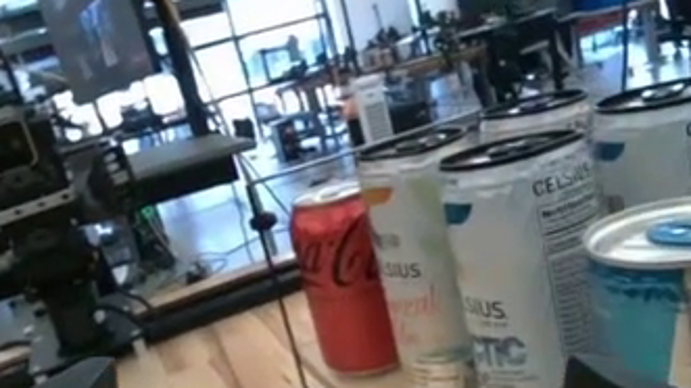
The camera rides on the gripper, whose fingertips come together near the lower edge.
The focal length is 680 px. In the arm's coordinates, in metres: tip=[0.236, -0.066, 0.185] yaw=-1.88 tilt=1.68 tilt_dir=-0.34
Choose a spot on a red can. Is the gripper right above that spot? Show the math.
Red can: at (328, 220)
Where the gripper would land: below the picture
Offset right in the picture ≈ 0.007 m
Offset up in the picture ≈ 0.310 m
Picture right, in the arm's axes = (cos(yaw), sin(yaw)) = (cos(-1.88), sin(-1.88)) = (-0.304, -0.953)
Picture up, in the arm's axes = (-sin(yaw), cos(yaw)) = (0.953, -0.304)
Move = offset right × picture right + offset up × picture up = 0.007 × (-0.304, -0.953) + 0.310 × (0.953, -0.304) = (0.293, -0.101) m
New position = tip + move = (0.236, -0.066) + (0.293, -0.101) = (0.529, -0.167) m
Distance to move = √(0.293² + (-0.101)²) = 0.310 m
Lined up (within 0.02 m)? 0.310 ≥ 0.02, so no
